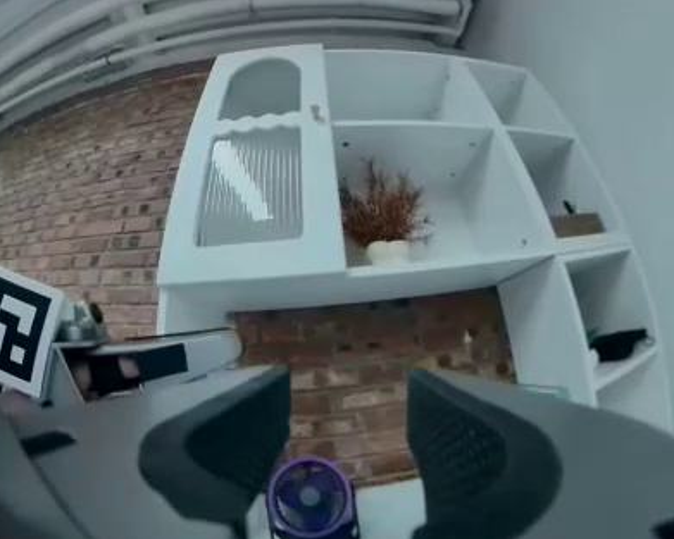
**Question:** Between the point at (554, 219) and the point at (280, 262), what's the distance, in mm?
**Answer:** The distance separating the point at (554, 219) and the point at (280, 262) is roughly 579 mm.

**Question:** closer to camera: the point at (419, 226) or the point at (200, 59)?
**Answer:** Looking at the point at (419, 226) and the point at (200, 59), the camera sits closer to the point at (419, 226).

**Question:** Taking the point at (278, 269) as the closer one, how much farther is the point at (390, 236), in mm?
**Answer:** With the point at (278, 269) set to zero depth, the point at (390, 236) sits at 178 mm.

**Question:** Guess how far the point at (280, 262) is from the lens. (in mm)
**Answer:** The camera sees the point at (280, 262) at a depth of 377 mm.

